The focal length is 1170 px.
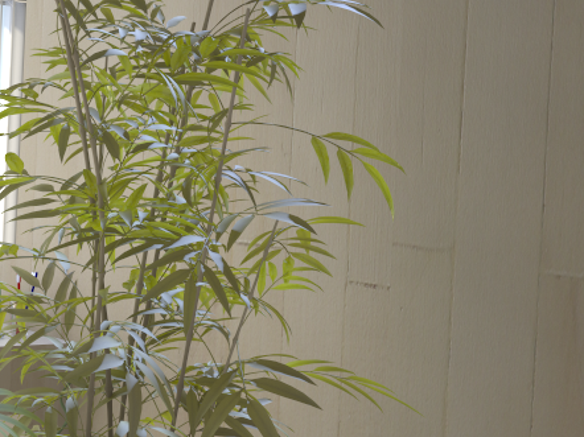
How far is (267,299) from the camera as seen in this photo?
7.96ft

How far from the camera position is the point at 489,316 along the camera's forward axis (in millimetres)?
1983

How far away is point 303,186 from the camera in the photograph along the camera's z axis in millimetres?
2347

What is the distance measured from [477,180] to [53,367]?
2.54 ft

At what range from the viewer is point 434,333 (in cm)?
207

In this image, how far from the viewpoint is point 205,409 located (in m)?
1.63

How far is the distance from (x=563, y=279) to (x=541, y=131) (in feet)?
0.78

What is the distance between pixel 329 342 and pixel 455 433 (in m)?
0.34

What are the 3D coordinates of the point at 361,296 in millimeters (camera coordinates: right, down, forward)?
(128, 146, 2214)

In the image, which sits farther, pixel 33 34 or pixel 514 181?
pixel 33 34

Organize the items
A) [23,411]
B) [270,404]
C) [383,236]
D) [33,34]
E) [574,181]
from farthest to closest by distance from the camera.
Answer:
[33,34] > [270,404] > [383,236] > [574,181] > [23,411]

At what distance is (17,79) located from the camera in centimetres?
332

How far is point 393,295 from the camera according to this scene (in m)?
2.15

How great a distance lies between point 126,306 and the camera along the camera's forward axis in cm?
284

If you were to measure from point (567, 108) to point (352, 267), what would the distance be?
55 centimetres

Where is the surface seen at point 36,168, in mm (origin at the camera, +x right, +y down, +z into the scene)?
(-712, -140, 3210)

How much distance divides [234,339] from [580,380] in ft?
1.75

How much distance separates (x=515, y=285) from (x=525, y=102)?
298mm

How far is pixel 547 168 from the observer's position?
1.90 metres

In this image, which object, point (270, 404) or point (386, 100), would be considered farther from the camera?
point (270, 404)

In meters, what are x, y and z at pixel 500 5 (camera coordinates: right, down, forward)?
(0.34, -0.35, 1.98)

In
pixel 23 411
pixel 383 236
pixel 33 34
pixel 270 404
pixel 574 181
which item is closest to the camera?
pixel 23 411
